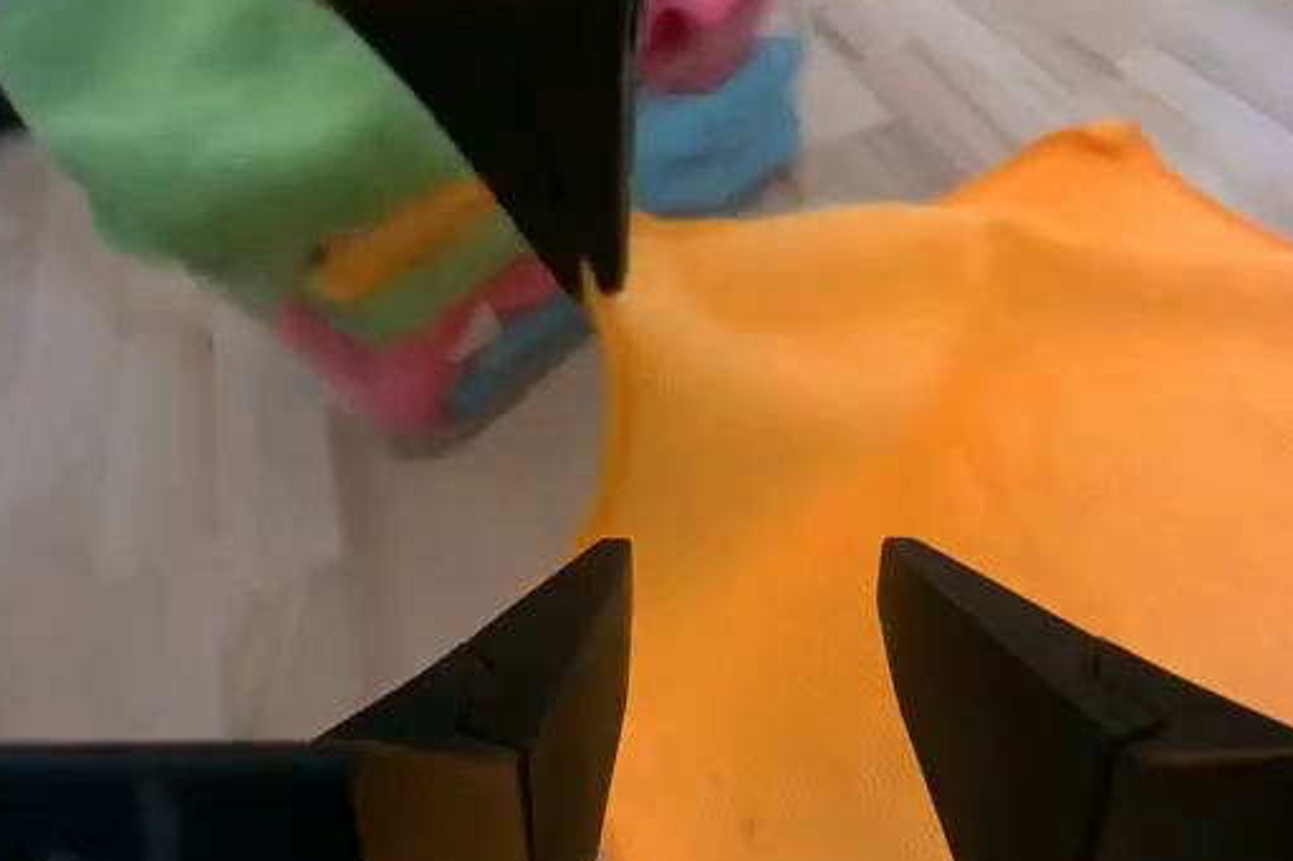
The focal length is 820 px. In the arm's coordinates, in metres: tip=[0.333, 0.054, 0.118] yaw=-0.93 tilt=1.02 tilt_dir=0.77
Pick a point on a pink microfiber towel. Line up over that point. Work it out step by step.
Pink microfiber towel: at (678, 46)
Spot straight below the gripper: (835, 799)
Gap right in the image ≈ -0.027 m
Gap up in the image ≈ 0.243 m
Image right, in the arm's axes = (cos(yaw), sin(yaw)) = (cos(-0.93), sin(-0.93)) = (0.598, -0.802)
Image up, in the arm's axes = (-sin(yaw), cos(yaw)) = (0.802, 0.598)
Move = gap right × image right + gap up × image up = -0.027 × (0.598, -0.802) + 0.243 × (0.802, 0.598) = (0.179, 0.167) m
Target = tip + move = (0.333, 0.054) + (0.179, 0.167) = (0.512, 0.221) m
Length of the move = √(0.179² + 0.167²) = 0.245 m
Lined up before the move (within 0.02 m)? 0.245 ≥ 0.02, so no
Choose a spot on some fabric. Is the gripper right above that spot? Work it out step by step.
Fabric: at (1041, 372)
Spot straight below the gripper: (835, 799)
Gap right in the image ≈ 0.081 m
Gap up in the image ≈ 0.128 m
Image right, in the arm's axes = (cos(yaw), sin(yaw)) = (cos(-0.93), sin(-0.93)) = (0.598, -0.802)
Image up, in the arm's axes = (-sin(yaw), cos(yaw)) = (0.802, 0.598)
Move = gap right × image right + gap up × image up = 0.081 × (0.598, -0.802) + 0.128 × (0.802, 0.598) = (0.151, 0.012) m
Target = tip + move = (0.333, 0.054) + (0.151, 0.012) = (0.484, 0.066) m
Length of the move = √(0.151² + 0.012²) = 0.151 m
Lined up (within 0.02 m)? 0.151 ≥ 0.02, so no
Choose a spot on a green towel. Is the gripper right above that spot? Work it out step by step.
Green towel: at (238, 132)
Spot straight below the gripper: (835, 799)
Gap right in the image ≈ -0.124 m
Gap up in the image ≈ 0.130 m
Image right, in the arm's axes = (cos(yaw), sin(yaw)) = (cos(-0.93), sin(-0.93)) = (0.598, -0.802)
Image up, in the arm's axes = (-sin(yaw), cos(yaw)) = (0.802, 0.598)
Move = gap right × image right + gap up × image up = -0.124 × (0.598, -0.802) + 0.130 × (0.802, 0.598) = (0.030, 0.177) m
Target = tip + move = (0.333, 0.054) + (0.030, 0.177) = (0.363, 0.231) m
Length of the move = √(0.030² + 0.177²) = 0.180 m
Lined up (within 0.02 m)? 0.180 ≥ 0.02, so no
